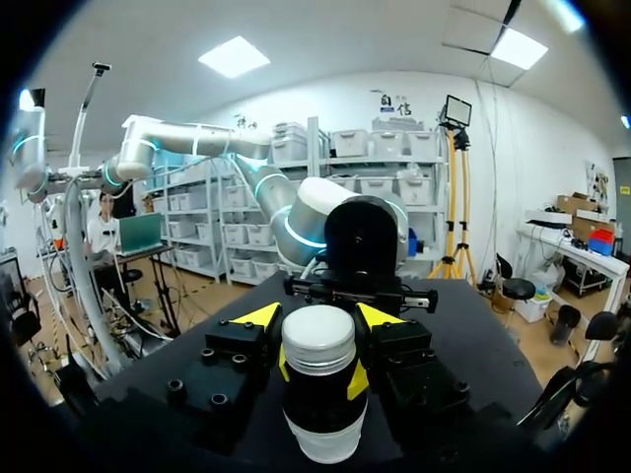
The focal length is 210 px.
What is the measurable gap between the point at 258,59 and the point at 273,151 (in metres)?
1.119

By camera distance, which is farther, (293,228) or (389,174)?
(389,174)

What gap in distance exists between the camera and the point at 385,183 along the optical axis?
1638 mm

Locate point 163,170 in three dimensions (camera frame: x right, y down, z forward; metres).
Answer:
(-2.564, -1.009, 2.572)

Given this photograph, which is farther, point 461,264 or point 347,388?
point 461,264

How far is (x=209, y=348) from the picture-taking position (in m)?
0.069

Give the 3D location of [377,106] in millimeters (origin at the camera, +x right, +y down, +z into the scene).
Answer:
(650, -1434, 1993)

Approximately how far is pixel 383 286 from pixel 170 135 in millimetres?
655

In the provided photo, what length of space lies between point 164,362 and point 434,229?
2323 millimetres

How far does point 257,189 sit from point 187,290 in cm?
225.2

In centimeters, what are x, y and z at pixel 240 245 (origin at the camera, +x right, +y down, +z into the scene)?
(-88.3, 14.5, 217.5)

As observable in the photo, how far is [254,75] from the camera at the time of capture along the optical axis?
6.466 ft

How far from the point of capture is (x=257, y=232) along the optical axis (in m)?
2.049

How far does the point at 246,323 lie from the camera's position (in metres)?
0.085

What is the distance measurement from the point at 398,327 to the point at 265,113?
2973 mm

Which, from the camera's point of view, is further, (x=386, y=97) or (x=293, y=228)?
(x=386, y=97)

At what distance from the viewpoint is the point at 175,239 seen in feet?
8.447

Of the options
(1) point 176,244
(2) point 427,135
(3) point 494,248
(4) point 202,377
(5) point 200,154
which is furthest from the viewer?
(1) point 176,244

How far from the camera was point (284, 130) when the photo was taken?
5.951 feet

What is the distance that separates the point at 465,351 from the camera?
0.876 ft

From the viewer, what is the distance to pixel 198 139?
492 millimetres

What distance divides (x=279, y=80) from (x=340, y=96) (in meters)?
0.847

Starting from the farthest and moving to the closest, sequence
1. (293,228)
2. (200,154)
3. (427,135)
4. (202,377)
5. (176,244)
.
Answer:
(176,244) > (427,135) > (200,154) > (293,228) > (202,377)
